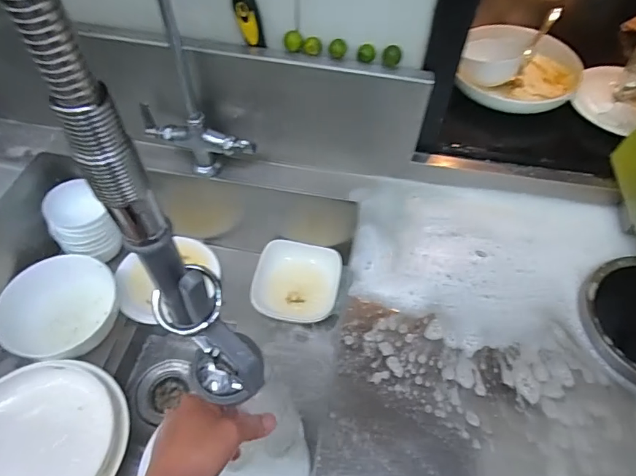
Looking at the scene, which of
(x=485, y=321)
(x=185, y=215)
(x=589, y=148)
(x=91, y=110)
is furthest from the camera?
(x=185, y=215)

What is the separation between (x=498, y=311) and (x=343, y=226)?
0.305 metres

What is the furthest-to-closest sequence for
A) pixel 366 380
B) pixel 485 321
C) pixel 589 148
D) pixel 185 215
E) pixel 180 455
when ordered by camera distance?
1. pixel 185 215
2. pixel 589 148
3. pixel 485 321
4. pixel 366 380
5. pixel 180 455

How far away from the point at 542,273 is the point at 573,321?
7.9cm

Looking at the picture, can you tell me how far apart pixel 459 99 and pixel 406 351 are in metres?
0.416

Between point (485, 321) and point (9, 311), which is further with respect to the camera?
point (9, 311)

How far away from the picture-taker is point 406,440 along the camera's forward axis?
0.540 metres

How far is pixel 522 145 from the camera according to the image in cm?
77.0

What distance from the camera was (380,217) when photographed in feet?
2.383

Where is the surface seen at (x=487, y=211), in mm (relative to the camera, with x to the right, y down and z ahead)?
(267, -42, 731)

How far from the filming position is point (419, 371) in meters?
0.590

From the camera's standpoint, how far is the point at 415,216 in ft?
2.385

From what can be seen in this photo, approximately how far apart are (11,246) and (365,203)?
59.9 cm

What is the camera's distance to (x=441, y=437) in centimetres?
54.4

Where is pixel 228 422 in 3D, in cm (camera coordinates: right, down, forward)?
(-9.0, 18.6, 46.6)

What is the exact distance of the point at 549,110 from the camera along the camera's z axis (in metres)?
0.768

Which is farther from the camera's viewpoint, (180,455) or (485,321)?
(485,321)

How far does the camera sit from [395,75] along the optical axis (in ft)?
2.159

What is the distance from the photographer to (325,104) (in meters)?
0.742

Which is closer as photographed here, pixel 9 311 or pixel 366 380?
pixel 366 380

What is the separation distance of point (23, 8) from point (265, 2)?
53.8 cm

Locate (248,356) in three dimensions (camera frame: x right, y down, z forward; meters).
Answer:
(-0.051, 0.087, 0.339)

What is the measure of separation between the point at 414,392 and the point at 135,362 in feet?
1.705
